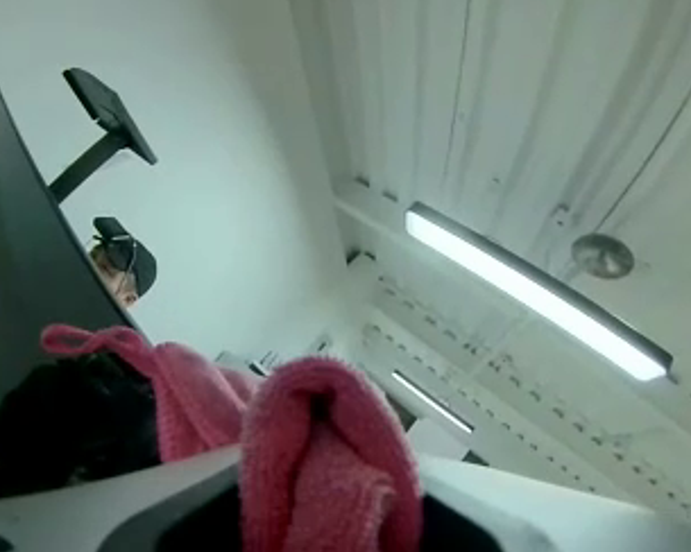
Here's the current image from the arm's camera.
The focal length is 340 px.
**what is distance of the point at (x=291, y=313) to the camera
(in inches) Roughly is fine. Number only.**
109

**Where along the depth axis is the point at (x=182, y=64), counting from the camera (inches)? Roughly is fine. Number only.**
40

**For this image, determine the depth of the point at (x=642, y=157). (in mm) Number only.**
889

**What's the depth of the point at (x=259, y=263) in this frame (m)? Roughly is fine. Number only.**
2.06

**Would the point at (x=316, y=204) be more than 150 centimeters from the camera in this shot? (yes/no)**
Yes

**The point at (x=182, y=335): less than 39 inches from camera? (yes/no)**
No

